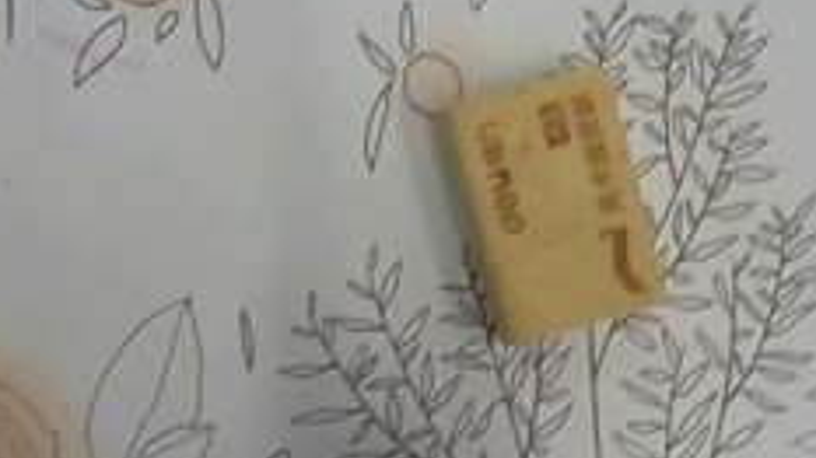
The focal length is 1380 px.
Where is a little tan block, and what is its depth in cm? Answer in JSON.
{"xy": [555, 208], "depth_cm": 17.6}
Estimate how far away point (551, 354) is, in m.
0.191
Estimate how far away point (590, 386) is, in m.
0.192
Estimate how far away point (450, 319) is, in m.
0.189
